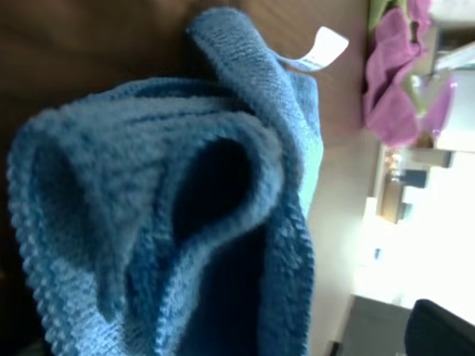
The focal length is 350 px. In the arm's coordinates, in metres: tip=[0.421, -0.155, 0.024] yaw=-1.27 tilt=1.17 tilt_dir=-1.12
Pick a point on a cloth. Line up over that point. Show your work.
Cloth: at (163, 172)
Spot straight below the gripper: (127, 278)
Error right in the picture: about -0.021 m (as if seen from straight overhead; perspective puts the point's pixel right of the landing spot)
Error up in the picture: about 0.044 m
Picture right, in the arm's axes = (cos(yaw), sin(yaw)) = (cos(-1.27), sin(-1.27)) = (0.296, -0.955)
Picture up, in the arm's axes = (-sin(yaw), cos(yaw)) = (0.955, 0.296)
Move = error right * picture right + error up * picture up = -0.021 * (0.296, -0.955) + 0.044 * (0.955, 0.296) = (0.036, 0.033) m
Target = tip + move = (0.421, -0.155) + (0.036, 0.033) = (0.457, -0.122) m
Length of the move = sqrt(0.036^2 + 0.033^2) = 0.049 m
Lined up before moving (within 0.02 m)? 0.049 >= 0.02, so no
